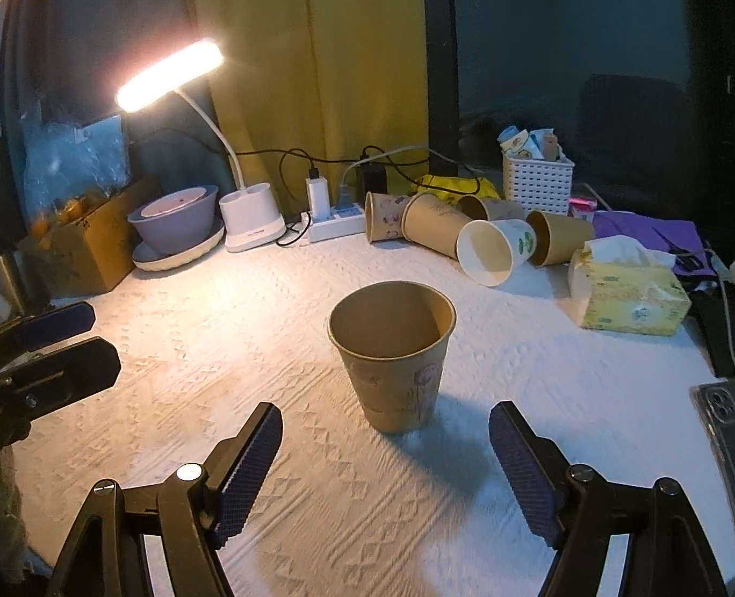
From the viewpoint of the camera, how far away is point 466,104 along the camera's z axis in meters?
0.508

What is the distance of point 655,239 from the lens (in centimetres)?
34.0

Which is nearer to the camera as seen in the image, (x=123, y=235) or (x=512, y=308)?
(x=512, y=308)

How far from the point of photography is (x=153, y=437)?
0.710 ft

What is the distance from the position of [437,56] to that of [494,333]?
1.491 feet

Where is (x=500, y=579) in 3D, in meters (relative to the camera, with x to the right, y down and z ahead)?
(0.070, 0.151, 0.119)

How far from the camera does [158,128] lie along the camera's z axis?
484 millimetres

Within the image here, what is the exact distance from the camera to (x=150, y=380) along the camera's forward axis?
271 millimetres

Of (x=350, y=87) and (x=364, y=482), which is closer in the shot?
(x=364, y=482)

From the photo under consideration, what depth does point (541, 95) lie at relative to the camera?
0.509 meters

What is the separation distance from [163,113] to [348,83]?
0.358m

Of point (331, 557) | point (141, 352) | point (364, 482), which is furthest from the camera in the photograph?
point (141, 352)

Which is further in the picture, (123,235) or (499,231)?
(123,235)

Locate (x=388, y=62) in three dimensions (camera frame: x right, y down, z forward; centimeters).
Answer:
(2.6, -34.9, 39.6)

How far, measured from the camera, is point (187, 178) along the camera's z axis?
21.44 inches

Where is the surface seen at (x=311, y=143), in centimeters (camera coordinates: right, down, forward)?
(-9.4, -25.6, 49.9)

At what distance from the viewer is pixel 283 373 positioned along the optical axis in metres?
0.273

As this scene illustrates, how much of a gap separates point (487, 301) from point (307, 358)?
7.44 inches

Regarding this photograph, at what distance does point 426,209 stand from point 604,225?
26.4 cm

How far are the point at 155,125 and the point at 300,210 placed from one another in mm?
360

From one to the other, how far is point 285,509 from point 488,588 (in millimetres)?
131

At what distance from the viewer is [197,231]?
0.480 metres

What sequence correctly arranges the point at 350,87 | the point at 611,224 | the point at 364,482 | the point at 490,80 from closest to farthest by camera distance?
1. the point at 364,482
2. the point at 611,224
3. the point at 350,87
4. the point at 490,80
